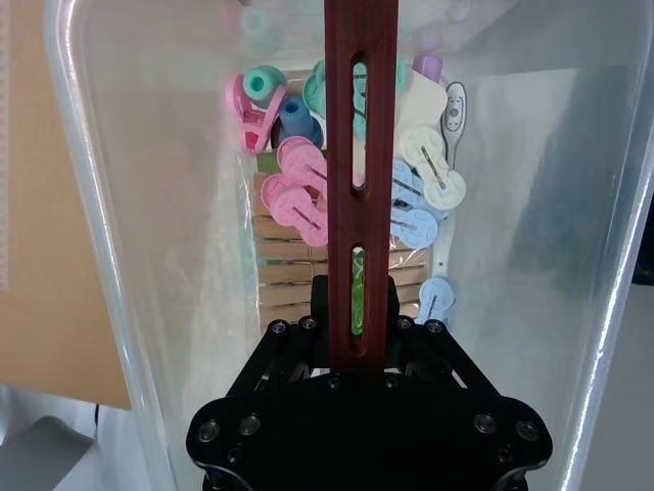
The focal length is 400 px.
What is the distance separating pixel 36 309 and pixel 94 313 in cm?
6.9

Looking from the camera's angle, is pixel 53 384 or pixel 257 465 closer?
pixel 257 465

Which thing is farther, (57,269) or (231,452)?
(57,269)

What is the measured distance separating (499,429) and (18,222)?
1.705 ft

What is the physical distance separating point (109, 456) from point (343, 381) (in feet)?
2.43

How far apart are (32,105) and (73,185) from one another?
3.42 inches

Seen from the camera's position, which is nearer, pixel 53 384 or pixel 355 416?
pixel 355 416

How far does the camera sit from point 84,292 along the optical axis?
0.47 meters

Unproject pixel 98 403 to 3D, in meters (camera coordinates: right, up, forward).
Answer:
(-0.288, -0.200, 0.505)

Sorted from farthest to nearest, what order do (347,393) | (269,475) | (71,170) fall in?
(71,170)
(347,393)
(269,475)

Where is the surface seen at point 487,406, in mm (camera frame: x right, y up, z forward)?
(46, -46, 114)

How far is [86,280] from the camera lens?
46.2cm

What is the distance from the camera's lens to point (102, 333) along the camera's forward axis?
0.48m

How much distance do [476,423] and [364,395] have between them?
3.2 cm

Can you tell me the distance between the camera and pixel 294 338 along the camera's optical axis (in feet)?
0.49

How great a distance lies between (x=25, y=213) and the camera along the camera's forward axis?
441mm

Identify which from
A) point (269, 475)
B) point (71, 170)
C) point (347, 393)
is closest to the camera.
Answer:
point (269, 475)

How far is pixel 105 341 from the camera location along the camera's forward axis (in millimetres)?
482

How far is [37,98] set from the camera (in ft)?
1.34

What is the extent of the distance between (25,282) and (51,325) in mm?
59

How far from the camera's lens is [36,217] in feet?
1.45

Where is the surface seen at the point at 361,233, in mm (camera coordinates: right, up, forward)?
(11, 4, 123)

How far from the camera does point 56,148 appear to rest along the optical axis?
0.42 meters
